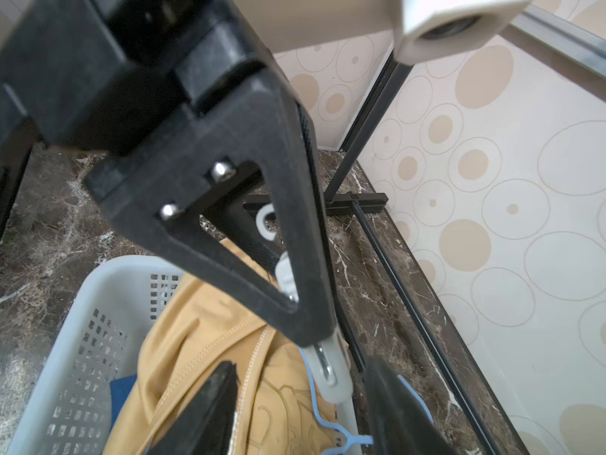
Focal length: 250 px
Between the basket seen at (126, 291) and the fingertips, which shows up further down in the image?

The fingertips are further down in the image.

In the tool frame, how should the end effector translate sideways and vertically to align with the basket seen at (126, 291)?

Move the gripper 18.8 cm left and 9.1 cm down.

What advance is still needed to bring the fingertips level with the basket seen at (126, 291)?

Roughly 14.9 cm ahead of the tips.

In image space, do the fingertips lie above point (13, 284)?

No.

